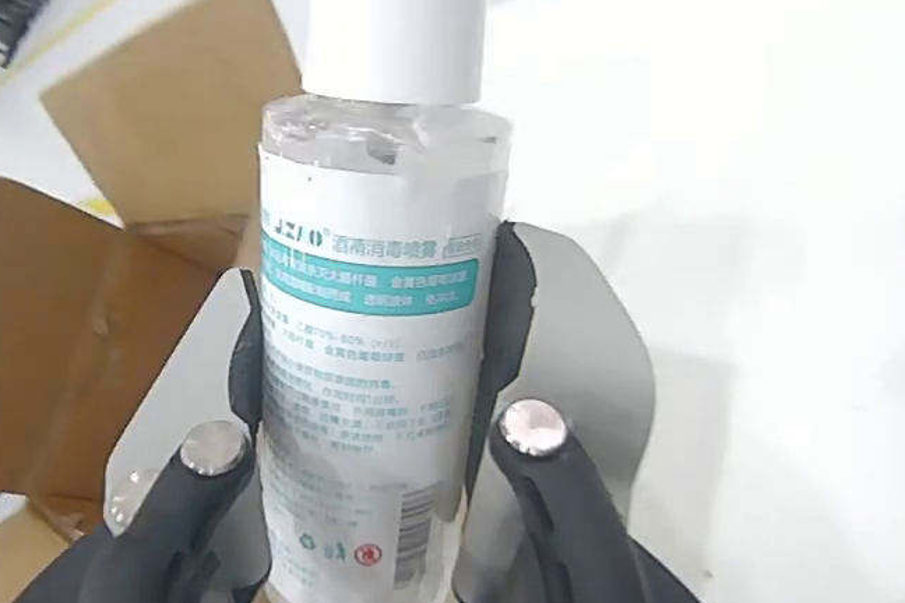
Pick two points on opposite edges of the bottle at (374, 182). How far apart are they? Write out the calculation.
Physical span ≈ 3.4 cm
Edge pixels: (261, 182), (503, 183)
Apparent span = √((503 − 261)² + (183 − 182)²) = 242 px
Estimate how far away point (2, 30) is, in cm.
497.4
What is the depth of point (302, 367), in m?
0.10
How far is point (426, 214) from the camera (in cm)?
8.8
